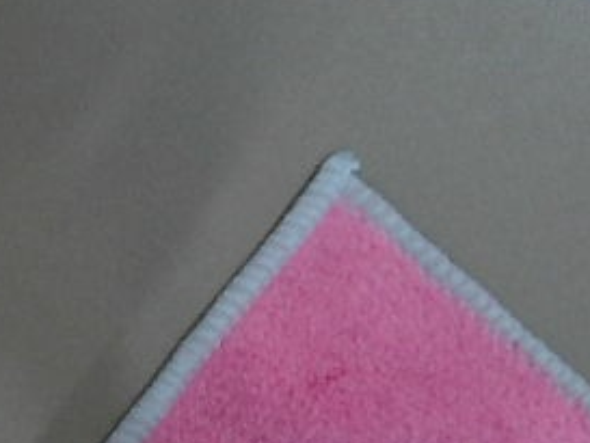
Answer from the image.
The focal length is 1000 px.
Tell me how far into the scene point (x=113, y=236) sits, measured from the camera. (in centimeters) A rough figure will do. 21
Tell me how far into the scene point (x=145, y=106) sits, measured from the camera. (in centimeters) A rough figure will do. 21
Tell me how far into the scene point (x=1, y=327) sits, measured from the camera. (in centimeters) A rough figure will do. 20
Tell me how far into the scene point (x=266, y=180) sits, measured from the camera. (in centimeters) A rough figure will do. 22
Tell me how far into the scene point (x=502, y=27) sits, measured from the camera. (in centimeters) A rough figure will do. 24
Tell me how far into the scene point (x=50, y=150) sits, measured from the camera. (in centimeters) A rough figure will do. 20
